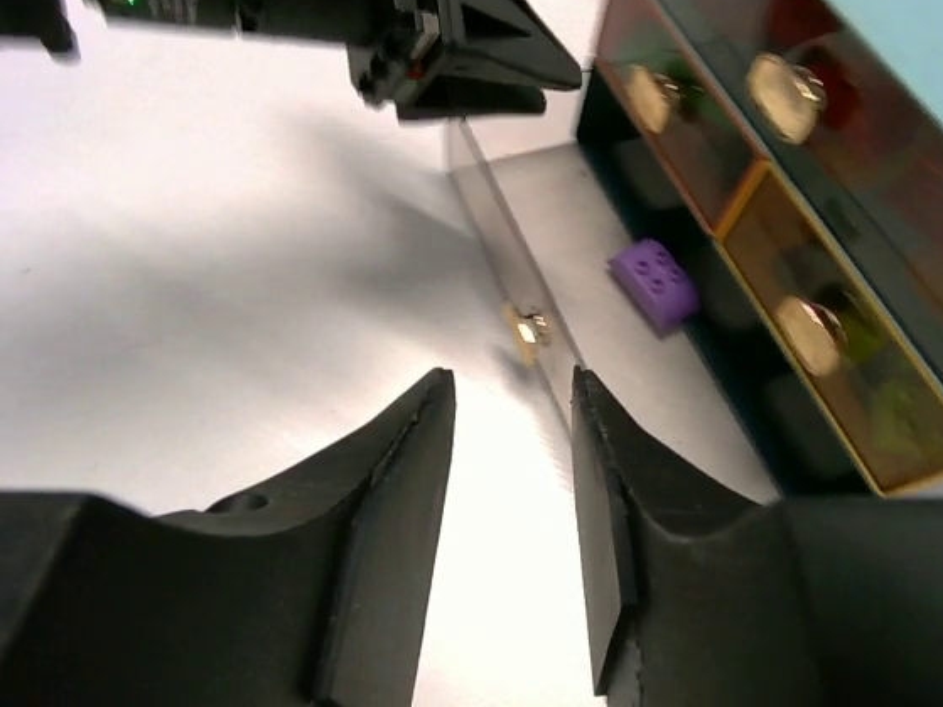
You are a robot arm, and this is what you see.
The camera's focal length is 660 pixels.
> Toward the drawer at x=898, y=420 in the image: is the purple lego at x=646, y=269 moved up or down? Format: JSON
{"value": "down"}
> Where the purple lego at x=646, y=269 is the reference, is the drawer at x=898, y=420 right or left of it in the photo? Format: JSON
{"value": "right"}
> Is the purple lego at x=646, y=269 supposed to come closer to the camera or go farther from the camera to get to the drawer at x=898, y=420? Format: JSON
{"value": "closer"}
